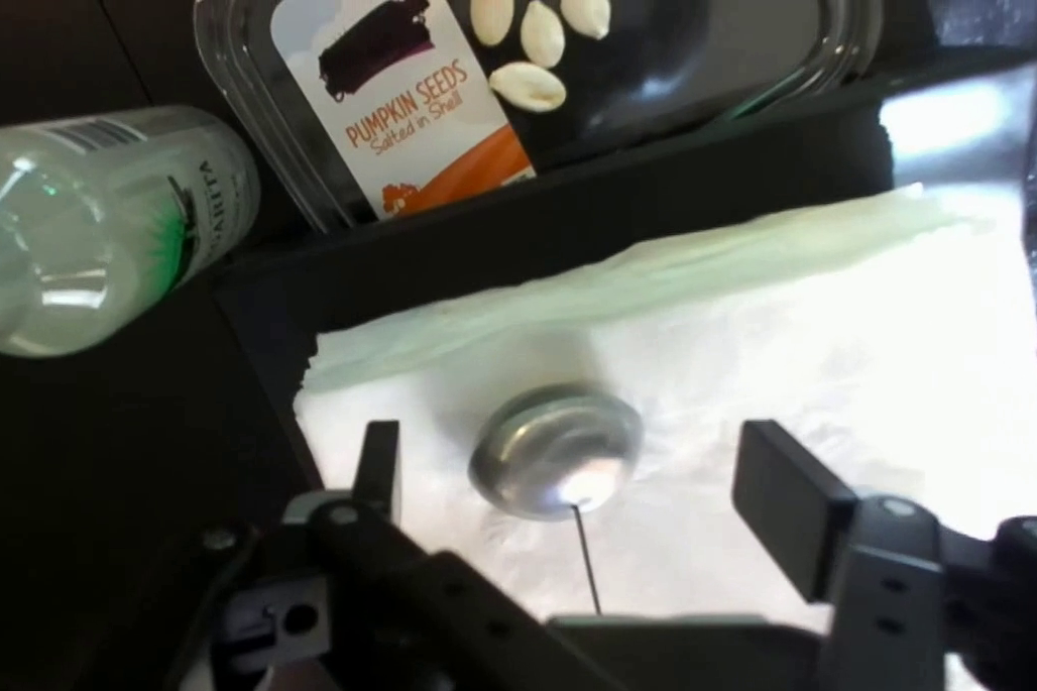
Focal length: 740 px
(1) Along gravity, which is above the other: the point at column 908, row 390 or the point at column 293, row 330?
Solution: The point at column 908, row 390.
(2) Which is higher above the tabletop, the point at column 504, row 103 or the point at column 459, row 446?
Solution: The point at column 459, row 446.
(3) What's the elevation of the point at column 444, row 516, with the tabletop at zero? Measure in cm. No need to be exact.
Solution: 8 cm.
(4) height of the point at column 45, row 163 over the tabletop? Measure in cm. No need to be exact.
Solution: 9 cm.
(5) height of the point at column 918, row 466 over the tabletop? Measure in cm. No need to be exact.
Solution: 8 cm.
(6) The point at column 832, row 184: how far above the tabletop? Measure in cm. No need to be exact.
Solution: 3 cm.
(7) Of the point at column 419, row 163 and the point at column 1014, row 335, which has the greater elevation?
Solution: The point at column 1014, row 335.
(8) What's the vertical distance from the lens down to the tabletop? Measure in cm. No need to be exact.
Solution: 24 cm.
